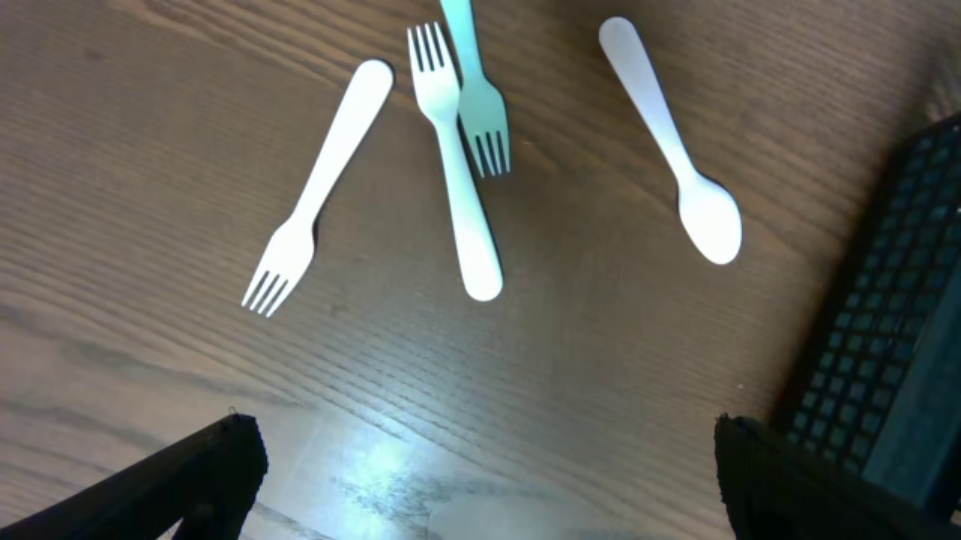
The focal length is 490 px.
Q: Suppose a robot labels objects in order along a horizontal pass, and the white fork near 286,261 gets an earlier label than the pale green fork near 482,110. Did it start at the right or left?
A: left
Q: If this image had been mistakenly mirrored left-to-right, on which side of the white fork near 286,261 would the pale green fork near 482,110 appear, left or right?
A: left
